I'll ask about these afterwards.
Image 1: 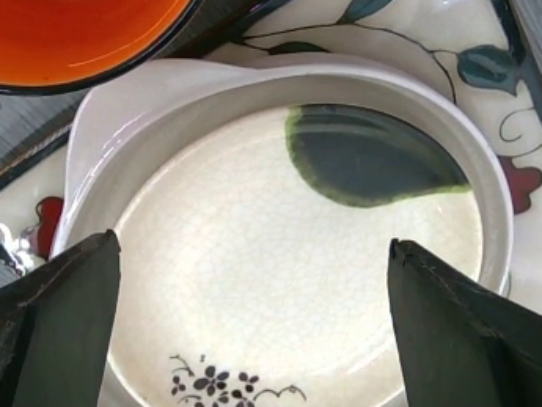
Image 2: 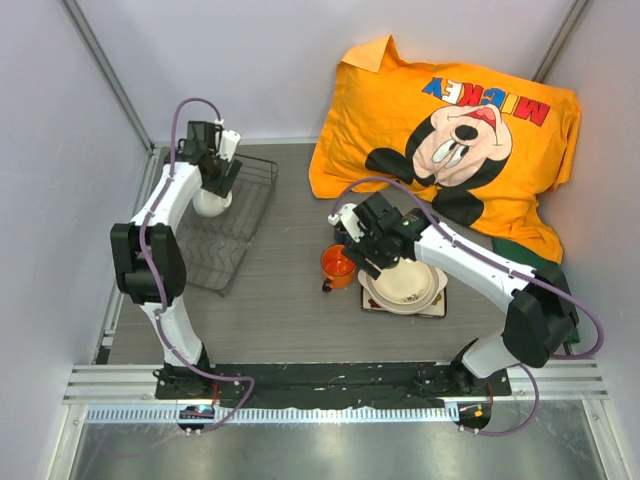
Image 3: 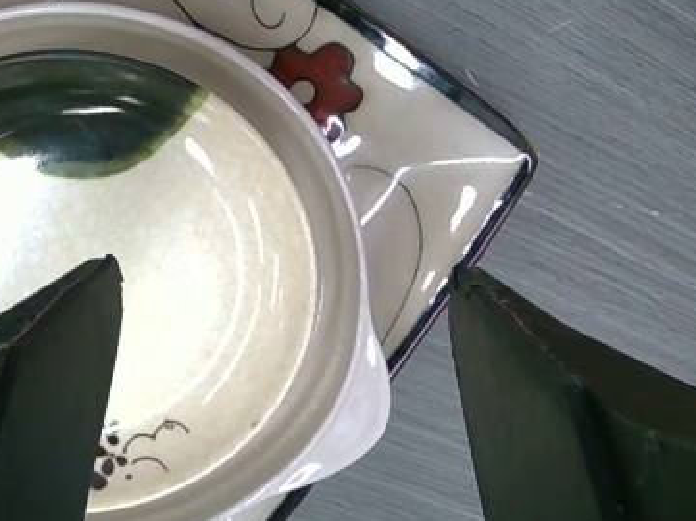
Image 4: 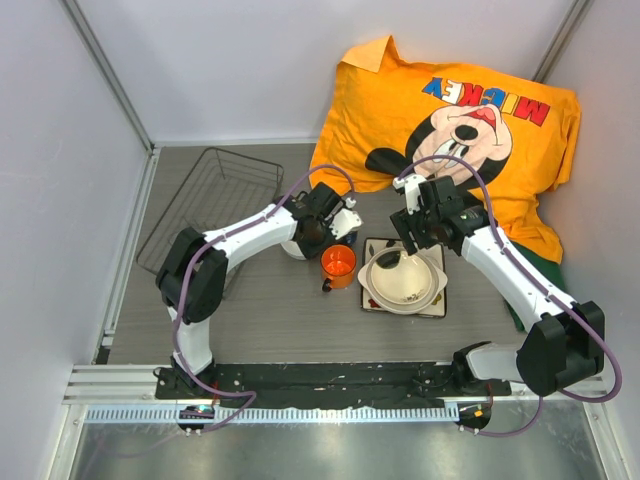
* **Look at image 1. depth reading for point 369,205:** 238 mm
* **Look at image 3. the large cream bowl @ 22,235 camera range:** 231 mm
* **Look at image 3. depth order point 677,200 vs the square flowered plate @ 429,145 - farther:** point 677,200
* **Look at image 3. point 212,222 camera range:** 242 mm
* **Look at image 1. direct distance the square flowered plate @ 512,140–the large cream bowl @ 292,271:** 105 mm
